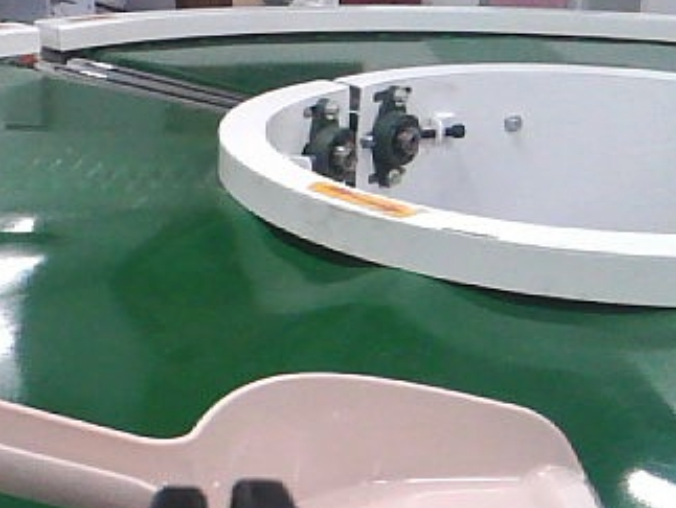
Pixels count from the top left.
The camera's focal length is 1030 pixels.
- Along the viewing direction, how far away is the spot at x=469, y=26? Tell me briefly.
- The camera is 168.9 cm from the spot at x=469, y=26.
- distance from camera to the spot at x=455, y=136? Tell me briefly.
- About 114.2 cm.
- I want to know how far the spot at x=601, y=214 is from the camera. Tell me briefly.
- 116.2 cm, roughly.
